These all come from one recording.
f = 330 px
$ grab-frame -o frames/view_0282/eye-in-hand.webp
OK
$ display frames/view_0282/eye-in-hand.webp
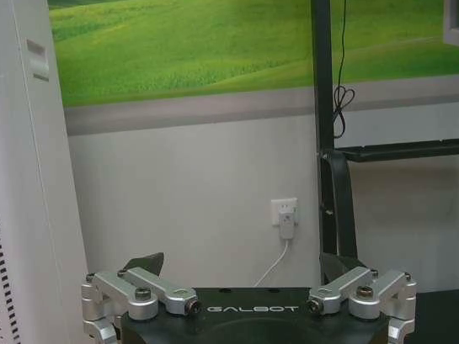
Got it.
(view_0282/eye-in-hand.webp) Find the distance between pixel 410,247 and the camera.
109.4cm
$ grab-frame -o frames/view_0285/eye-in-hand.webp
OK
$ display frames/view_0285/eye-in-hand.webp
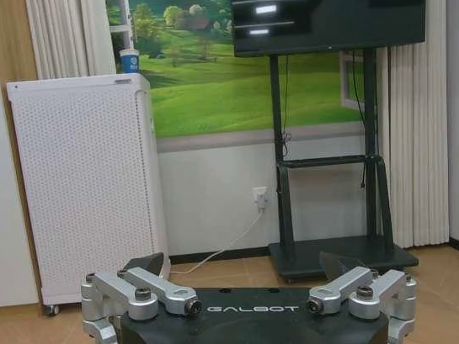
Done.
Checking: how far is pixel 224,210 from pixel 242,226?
14.7cm
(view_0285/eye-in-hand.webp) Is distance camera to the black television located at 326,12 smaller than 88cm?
no
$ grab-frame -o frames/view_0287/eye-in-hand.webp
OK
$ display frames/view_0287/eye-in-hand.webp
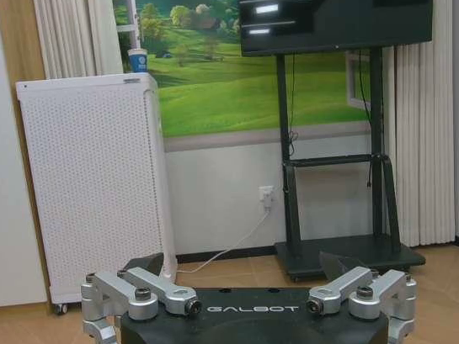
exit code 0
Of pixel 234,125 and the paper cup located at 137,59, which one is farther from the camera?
pixel 234,125
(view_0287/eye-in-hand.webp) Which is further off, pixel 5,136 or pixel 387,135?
pixel 387,135
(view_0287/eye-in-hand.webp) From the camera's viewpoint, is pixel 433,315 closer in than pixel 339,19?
yes
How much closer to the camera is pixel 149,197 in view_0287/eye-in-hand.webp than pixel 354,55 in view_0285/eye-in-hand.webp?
46.3cm
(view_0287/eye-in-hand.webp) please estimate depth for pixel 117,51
175.3cm
